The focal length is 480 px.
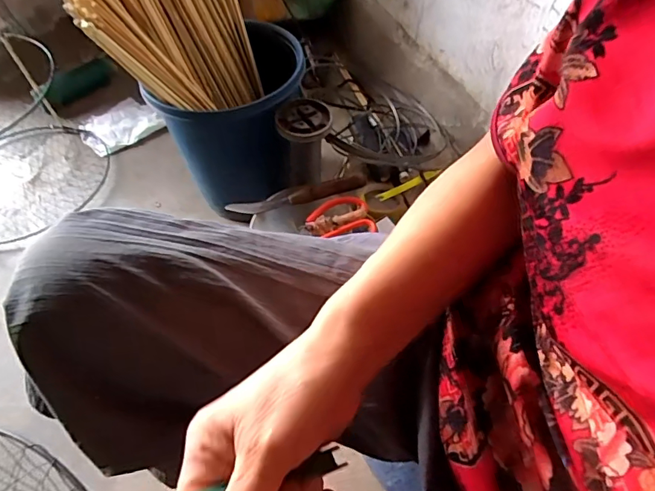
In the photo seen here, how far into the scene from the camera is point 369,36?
1.065 m

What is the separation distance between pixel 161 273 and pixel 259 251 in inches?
2.80

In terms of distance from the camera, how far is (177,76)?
0.718 meters

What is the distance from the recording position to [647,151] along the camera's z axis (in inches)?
7.42

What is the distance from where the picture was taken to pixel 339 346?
25.3 centimetres

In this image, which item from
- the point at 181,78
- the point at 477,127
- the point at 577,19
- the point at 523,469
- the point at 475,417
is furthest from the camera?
the point at 477,127

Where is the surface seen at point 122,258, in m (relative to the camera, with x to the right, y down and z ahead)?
(-0.131, 0.008, 0.308)

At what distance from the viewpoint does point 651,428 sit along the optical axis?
0.192m

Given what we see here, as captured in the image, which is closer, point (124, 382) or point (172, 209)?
point (124, 382)

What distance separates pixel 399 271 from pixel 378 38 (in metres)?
0.889

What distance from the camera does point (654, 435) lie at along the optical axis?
0.191 m

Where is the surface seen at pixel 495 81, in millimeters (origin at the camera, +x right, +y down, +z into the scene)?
(273, -267, 784)

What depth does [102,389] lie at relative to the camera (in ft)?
1.034

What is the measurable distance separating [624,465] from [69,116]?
121.8 centimetres

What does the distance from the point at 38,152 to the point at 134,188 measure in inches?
10.77

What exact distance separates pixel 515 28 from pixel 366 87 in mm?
389

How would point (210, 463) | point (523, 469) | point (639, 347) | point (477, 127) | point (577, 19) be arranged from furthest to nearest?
point (477, 127)
point (523, 469)
point (577, 19)
point (210, 463)
point (639, 347)

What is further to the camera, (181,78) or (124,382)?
(181,78)

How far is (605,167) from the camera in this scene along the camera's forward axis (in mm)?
204

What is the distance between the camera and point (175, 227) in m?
0.339

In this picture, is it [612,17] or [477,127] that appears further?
[477,127]

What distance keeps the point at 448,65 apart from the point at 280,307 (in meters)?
0.719

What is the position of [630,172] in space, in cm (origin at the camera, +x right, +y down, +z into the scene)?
(12.3, -3.0, 19.6)
